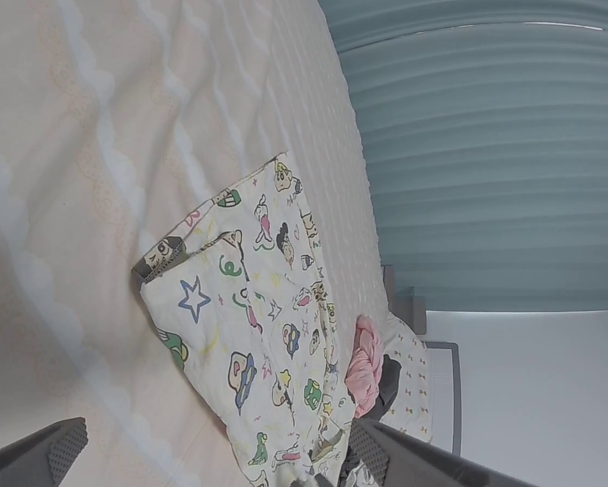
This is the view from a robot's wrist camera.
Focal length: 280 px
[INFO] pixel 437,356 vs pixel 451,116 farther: pixel 437,356
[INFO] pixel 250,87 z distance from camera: 31.9 cm
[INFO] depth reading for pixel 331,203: 62.1 cm
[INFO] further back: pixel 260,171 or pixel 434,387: pixel 434,387
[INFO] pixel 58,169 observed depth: 10.5 cm
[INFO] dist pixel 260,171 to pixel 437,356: 180.4 cm
